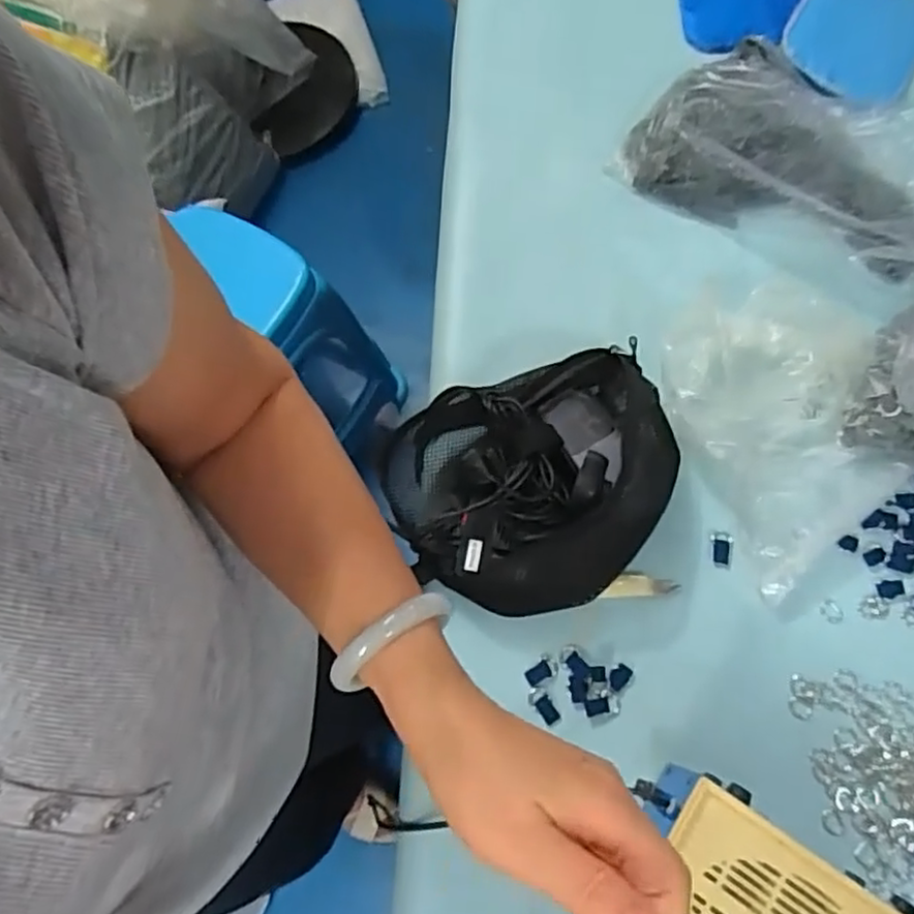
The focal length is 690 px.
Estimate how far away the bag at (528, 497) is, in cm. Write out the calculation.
Edge pixels: (390, 525), (678, 448)
Real span ~ 25.4 cm
Span in the image = sqrt((678 - 390)**2 + (525 - 448)**2) = 298 px
Depth = focal length * real span / span in the image = 690 * 25.4 / 298 = 58.8 cm
